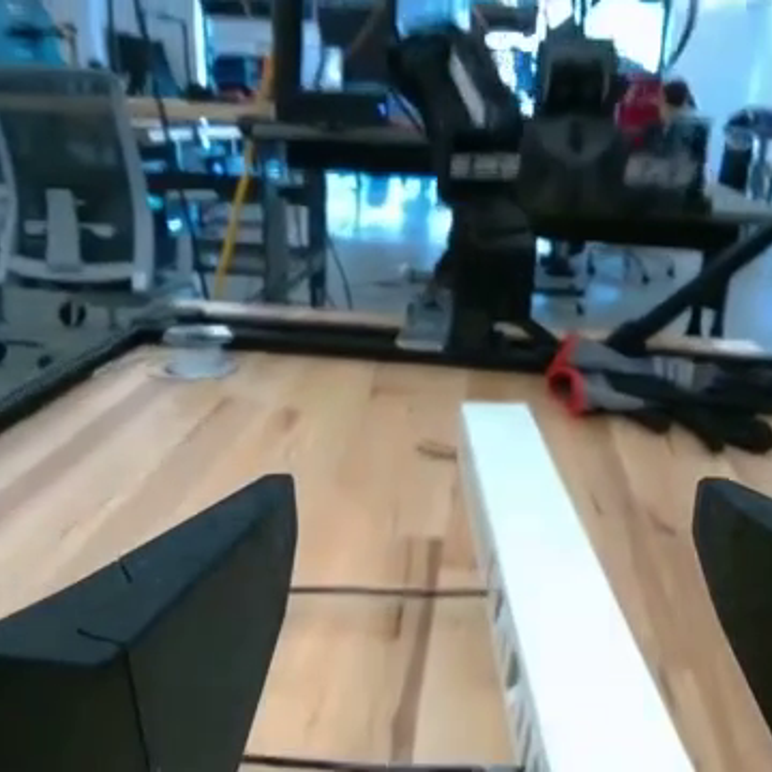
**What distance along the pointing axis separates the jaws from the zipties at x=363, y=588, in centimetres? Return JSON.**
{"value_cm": 22}

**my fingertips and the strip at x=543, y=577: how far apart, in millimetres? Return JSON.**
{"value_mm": 228}

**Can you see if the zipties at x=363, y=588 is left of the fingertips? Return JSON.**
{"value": true}

